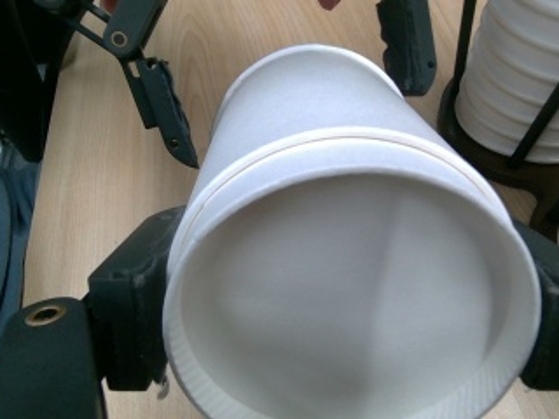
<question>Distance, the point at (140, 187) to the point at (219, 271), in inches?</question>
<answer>~8.5 inches</answer>
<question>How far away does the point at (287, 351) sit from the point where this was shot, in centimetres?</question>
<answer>~7.6 centimetres</answer>
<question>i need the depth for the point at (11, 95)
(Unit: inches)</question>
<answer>~15.0 inches</answer>
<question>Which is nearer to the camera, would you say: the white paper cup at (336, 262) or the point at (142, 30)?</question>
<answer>The white paper cup at (336, 262)</answer>
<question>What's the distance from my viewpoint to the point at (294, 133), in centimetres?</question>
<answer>~6.3 centimetres</answer>
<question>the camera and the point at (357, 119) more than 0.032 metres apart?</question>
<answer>Yes</answer>
